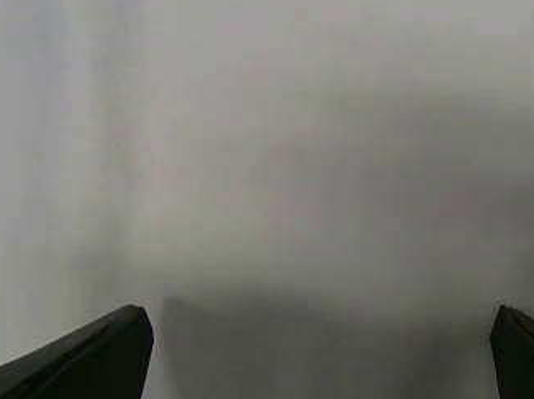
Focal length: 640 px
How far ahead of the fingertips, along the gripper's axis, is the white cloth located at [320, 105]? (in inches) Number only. 1.4
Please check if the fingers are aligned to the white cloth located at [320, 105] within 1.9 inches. yes
